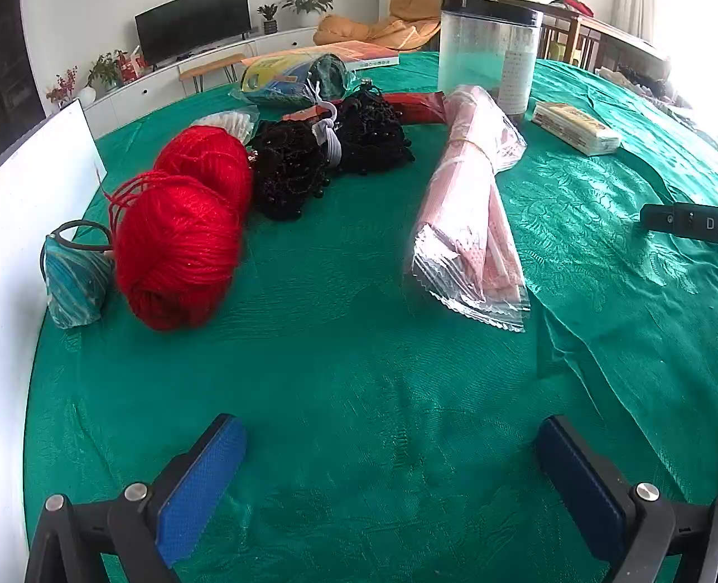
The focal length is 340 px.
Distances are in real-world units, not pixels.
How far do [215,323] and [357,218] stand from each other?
0.092 meters

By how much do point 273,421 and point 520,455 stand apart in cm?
8.8

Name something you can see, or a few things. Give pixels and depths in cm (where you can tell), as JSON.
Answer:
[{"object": "green tablecloth", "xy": [385, 381], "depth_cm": 12.2}, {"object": "small teal pouch", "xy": [76, 281]}]

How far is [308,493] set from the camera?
0.319 ft

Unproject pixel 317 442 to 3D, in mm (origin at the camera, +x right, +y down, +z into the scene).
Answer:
(-15, 51, 109)

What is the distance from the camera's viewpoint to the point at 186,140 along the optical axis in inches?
5.95

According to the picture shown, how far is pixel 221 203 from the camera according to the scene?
14.4 cm

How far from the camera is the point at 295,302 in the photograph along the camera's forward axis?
0.488ft

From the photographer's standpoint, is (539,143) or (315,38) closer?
(539,143)

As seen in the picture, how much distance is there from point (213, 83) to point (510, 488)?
9.361 ft

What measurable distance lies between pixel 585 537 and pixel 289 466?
0.311 feet

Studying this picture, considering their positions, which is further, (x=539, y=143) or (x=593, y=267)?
(x=539, y=143)

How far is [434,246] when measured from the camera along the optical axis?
0.388 ft

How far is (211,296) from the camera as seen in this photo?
5.28 inches

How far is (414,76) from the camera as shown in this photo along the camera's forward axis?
38.8 centimetres

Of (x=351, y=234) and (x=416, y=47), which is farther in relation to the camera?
(x=416, y=47)

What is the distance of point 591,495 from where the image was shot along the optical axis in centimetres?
6.0

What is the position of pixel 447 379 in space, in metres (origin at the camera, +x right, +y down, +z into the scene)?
(0.032, 0.032, 0.120)
